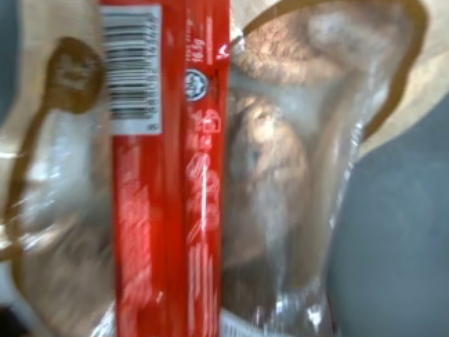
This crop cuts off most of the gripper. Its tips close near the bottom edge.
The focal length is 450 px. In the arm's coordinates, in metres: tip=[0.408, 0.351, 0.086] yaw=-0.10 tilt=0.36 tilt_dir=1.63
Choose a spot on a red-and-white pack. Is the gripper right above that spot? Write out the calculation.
Red-and-white pack: at (165, 2)
Where the gripper would land: (224, 268)
Gap right in the picture: about -0.014 m
Gap up in the picture: about 0.072 m
Picture right, in the arm's axes = (cos(yaw), sin(yaw)) = (cos(-0.10), sin(-0.10)) = (0.995, -0.100)
Picture up, in the arm's axes = (-sin(yaw), cos(yaw)) = (0.100, 0.995)
Move = gap right * picture right + gap up * picture up = -0.014 * (0.995, -0.100) + 0.072 * (0.100, 0.995) = (-0.007, 0.073) m
New position = tip + move = (0.408, 0.351) + (-0.007, 0.073) = (0.401, 0.424) m
Distance to move = sqrt((-0.007)^2 + 0.073^2) = 0.073 m
Lined up (within 0.02 m)? 0.073 >= 0.02, so no
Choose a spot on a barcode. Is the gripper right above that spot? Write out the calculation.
Barcode: at (130, 22)
Where the gripper would land: (224, 268)
Gap right in the picture: about -0.023 m
Gap up in the picture: about 0.067 m
Picture right, in the arm's axes = (cos(yaw), sin(yaw)) = (cos(-0.10), sin(-0.10)) = (0.995, -0.100)
Picture up, in the arm's axes = (-sin(yaw), cos(yaw)) = (0.100, 0.995)
Move = gap right * picture right + gap up * picture up = -0.023 * (0.995, -0.100) + 0.067 * (0.100, 0.995) = (-0.016, 0.069) m
New position = tip + move = (0.408, 0.351) + (-0.016, 0.069) = (0.392, 0.420) m
Distance to move = sqrt((-0.016)^2 + 0.069^2) = 0.071 m
Lined up (within 0.02 m)? 0.071 >= 0.02, so no
